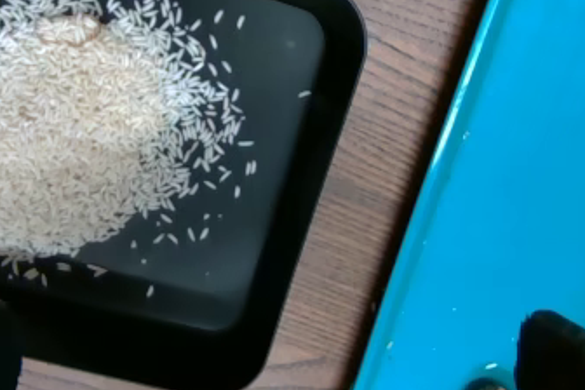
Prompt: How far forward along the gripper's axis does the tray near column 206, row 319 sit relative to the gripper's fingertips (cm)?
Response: Something like 14.2 cm.

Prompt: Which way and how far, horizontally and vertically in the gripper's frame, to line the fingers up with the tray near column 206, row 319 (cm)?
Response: Move 3.2 cm left and 13.7 cm down.

